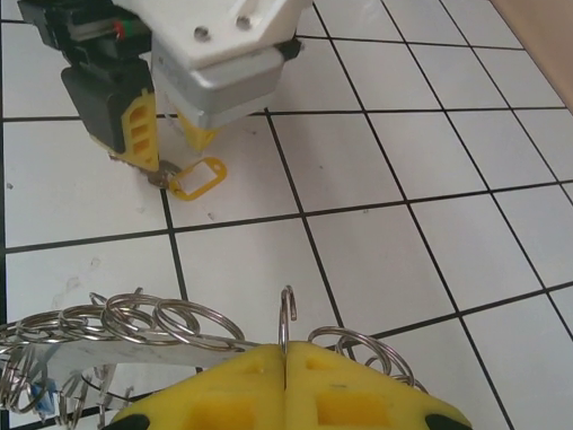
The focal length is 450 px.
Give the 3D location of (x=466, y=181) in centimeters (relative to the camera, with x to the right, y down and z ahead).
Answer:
(16.9, -3.2, 42.0)

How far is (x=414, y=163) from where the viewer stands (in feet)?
1.342

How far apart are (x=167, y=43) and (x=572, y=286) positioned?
1.306ft

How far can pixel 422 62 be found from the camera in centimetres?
49.4

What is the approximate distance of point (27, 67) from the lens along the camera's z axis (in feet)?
1.064

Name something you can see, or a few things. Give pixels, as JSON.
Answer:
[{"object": "keyring", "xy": [151, 324]}]

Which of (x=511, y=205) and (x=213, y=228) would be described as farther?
(x=511, y=205)

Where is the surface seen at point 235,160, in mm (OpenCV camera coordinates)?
(-40, -42, 345)

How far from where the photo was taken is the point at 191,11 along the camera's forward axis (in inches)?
6.76

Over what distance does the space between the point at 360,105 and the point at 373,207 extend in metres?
0.112

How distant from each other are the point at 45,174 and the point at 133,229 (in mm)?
69

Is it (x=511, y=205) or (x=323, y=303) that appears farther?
(x=511, y=205)

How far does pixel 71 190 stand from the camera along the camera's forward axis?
0.290m

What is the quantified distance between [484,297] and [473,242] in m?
0.050

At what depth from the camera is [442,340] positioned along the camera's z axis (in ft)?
1.072

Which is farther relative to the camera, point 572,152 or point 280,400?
point 572,152

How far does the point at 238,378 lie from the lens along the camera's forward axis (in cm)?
7.6

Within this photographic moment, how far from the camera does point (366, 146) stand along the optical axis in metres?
0.400
